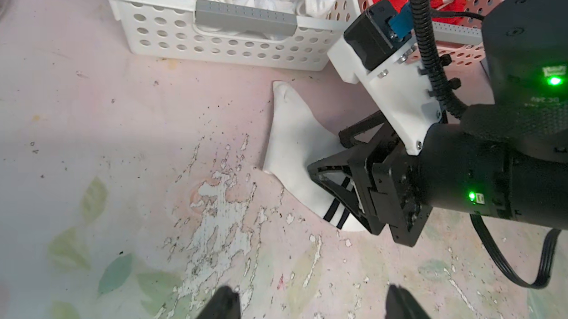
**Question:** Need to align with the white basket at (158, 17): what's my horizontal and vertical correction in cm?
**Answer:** 12.4 to the left; 4.3 up

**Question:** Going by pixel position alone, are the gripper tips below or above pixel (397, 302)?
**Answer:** above

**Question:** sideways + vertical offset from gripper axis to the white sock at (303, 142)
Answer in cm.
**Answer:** 1.0 to the left; 7.2 down

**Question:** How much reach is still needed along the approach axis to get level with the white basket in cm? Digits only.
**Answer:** 18.8

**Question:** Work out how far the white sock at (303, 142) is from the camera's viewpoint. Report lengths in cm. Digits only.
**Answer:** 30.3

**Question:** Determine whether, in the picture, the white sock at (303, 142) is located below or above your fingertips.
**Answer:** above

